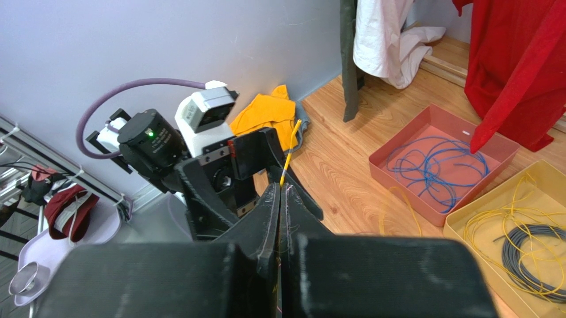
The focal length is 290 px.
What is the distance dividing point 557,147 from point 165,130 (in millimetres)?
701

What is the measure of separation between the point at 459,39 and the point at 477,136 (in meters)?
0.529

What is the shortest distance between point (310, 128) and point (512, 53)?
44.0 cm

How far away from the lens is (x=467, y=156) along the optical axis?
588 millimetres

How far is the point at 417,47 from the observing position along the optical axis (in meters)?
0.740

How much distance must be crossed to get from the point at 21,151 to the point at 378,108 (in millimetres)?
819

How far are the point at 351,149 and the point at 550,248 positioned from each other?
391mm

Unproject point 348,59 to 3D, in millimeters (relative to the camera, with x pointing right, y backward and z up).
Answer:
(141, -583, 203)

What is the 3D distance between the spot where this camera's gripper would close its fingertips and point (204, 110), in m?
0.158

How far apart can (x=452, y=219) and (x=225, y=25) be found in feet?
2.074

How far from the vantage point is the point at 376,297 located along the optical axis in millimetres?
30

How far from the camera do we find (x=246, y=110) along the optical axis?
2.679 ft

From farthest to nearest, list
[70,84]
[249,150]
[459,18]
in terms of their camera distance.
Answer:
[459,18], [70,84], [249,150]

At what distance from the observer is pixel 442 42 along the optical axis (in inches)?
31.77

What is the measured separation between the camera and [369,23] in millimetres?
487

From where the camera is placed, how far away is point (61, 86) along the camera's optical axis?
22.93 inches

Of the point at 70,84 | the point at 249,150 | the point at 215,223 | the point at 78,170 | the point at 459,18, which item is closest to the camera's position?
the point at 215,223

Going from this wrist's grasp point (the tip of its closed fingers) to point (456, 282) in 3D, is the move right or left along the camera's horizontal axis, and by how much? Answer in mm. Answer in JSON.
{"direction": "right", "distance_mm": 20}

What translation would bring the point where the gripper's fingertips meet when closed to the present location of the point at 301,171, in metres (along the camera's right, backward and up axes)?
(0.056, -0.554, -0.015)

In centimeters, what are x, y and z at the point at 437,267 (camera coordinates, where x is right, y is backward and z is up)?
(1.8, -3.2, -1.2)

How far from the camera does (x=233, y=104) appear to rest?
0.297 meters

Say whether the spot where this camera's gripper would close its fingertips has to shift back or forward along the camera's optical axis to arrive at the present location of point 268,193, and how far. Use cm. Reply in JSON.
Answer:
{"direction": "back", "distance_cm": 2.6}

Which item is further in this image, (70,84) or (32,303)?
(32,303)

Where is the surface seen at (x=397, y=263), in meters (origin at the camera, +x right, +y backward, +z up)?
(0.013, -0.032, -0.012)

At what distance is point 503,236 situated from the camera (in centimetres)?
48.4

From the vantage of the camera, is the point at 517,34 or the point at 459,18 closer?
the point at 517,34

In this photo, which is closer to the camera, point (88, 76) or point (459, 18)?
point (88, 76)
